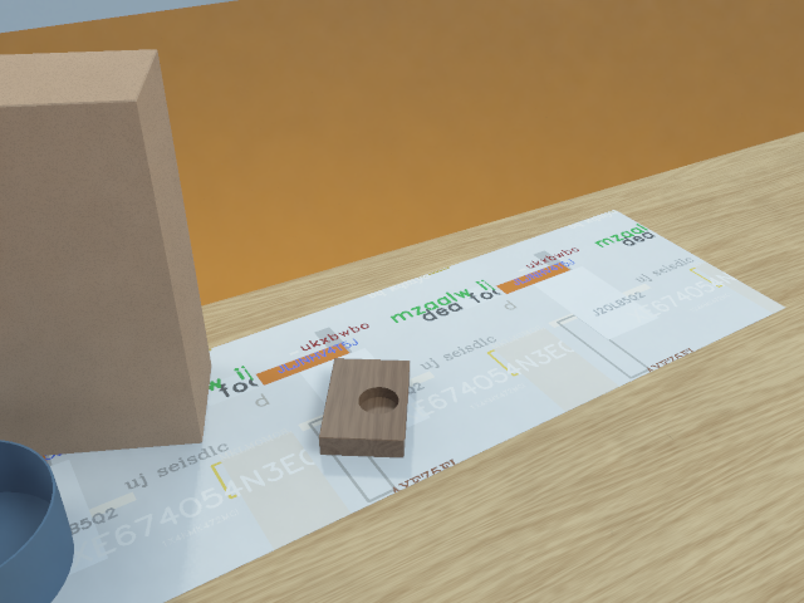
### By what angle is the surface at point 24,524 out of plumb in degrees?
90

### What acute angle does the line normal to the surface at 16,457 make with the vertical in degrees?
90

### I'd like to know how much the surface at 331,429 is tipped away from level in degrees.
0

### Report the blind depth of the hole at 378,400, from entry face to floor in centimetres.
1.0

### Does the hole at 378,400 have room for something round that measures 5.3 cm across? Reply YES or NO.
NO

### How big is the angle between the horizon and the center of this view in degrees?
35

